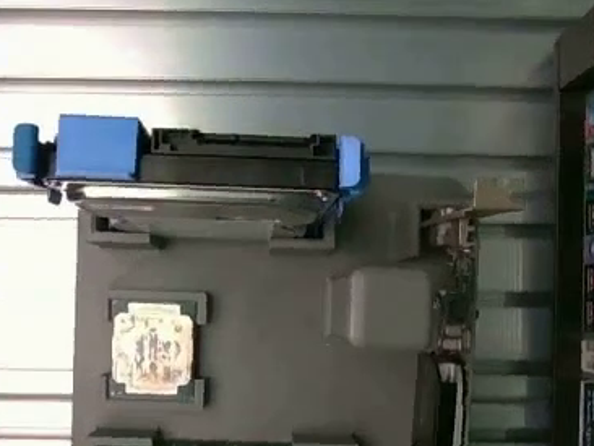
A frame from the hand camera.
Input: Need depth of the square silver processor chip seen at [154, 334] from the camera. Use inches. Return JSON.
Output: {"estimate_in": 14}
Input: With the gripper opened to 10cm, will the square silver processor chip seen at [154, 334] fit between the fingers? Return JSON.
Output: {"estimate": true}
